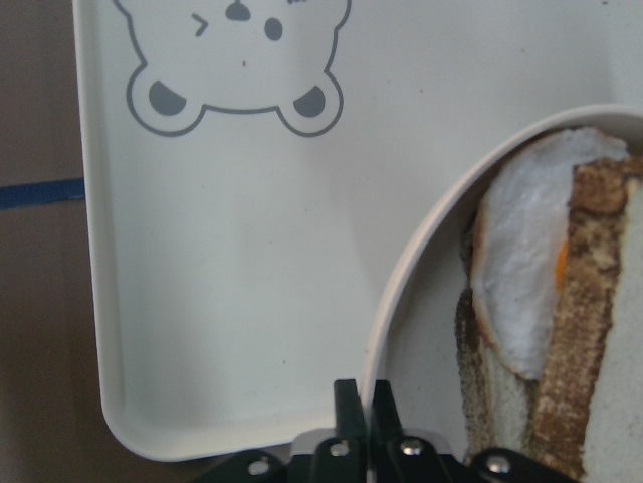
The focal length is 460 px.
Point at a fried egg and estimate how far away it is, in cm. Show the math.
Pixel: (520, 221)
Opposite edges: (488, 343), (573, 129)
Size in the image = √((573 - 488)² + (343 - 129)²) = 230 px
Physical size ≈ 8.6 cm
Depth = focal length × physical size / size in the image = 460 × 8.6 / 230 = 17.2 cm
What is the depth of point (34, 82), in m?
0.199
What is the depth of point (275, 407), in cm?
22.9
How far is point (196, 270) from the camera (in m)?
0.215
